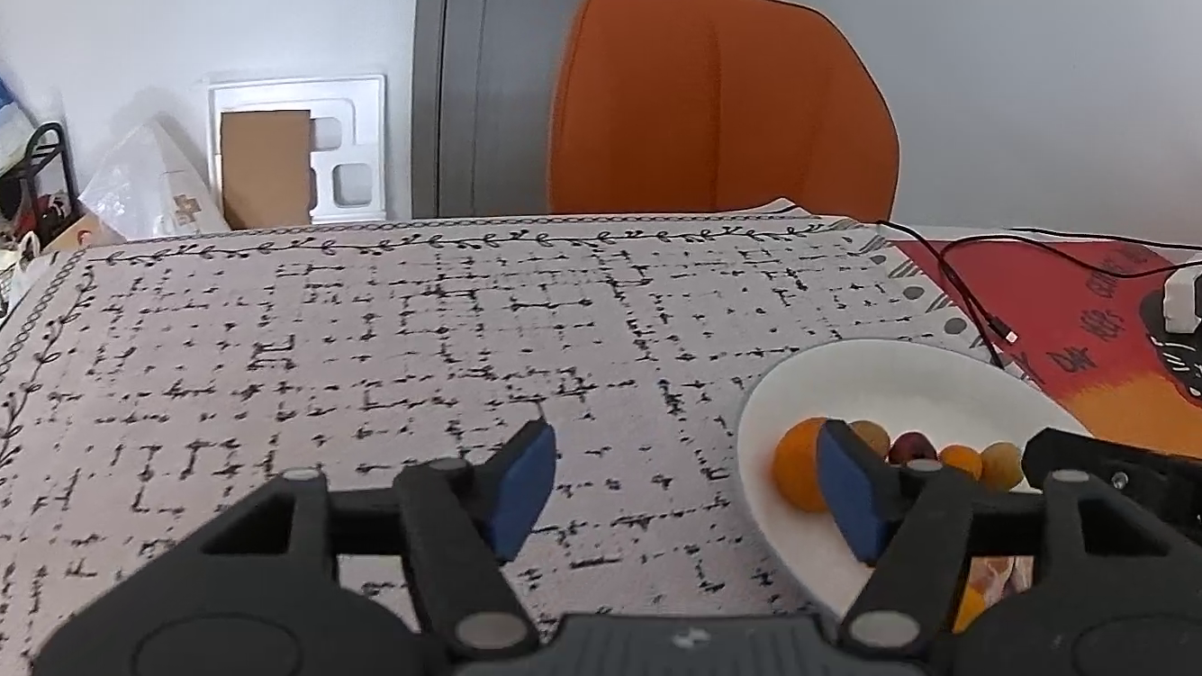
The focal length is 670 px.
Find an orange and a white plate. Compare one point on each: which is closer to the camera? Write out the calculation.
Orange: at (793, 464), depth ~ 27.4 cm
White plate: at (944, 395), depth ~ 34.8 cm
Depths: 27.4 < 34.8
Closer to the camera: orange
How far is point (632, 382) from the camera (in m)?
0.348
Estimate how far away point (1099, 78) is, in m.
0.817
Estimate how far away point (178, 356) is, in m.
0.289
